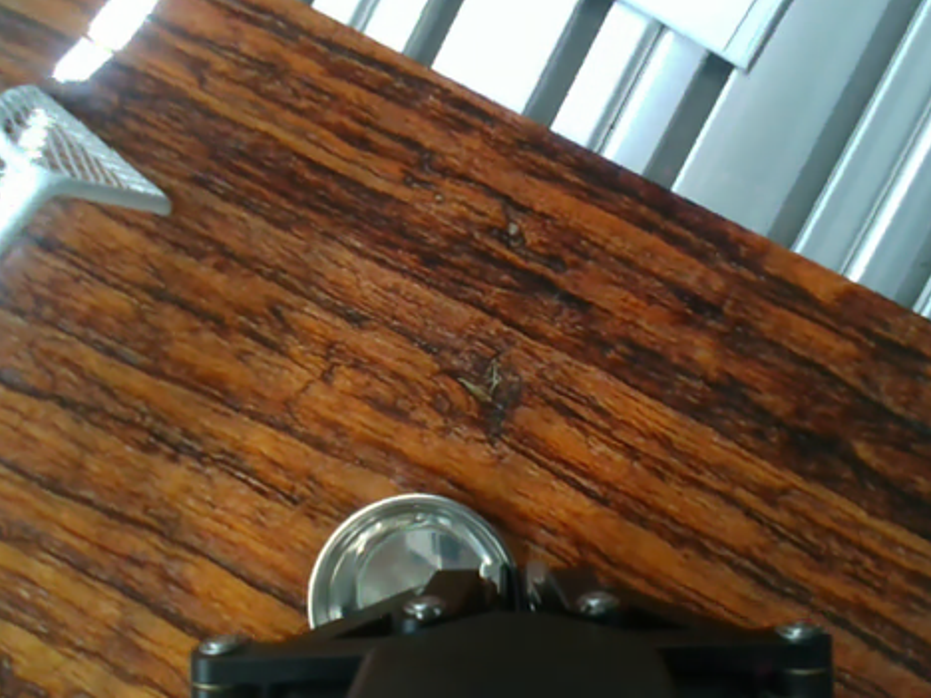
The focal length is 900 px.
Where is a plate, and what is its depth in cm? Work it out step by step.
Pixel: (394, 565)
Opposite edges: (313, 567), (502, 540)
Apparent span = √((502 − 313)² + (567 − 540)²) = 191 px
Physical span ≈ 5.9 cm
Distance = focal length × physical span ÷ apparent span = 900 × 5.9 ÷ 191 = 27.8 cm
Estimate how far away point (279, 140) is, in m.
0.28
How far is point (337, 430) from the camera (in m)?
0.28
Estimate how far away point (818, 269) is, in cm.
27.0
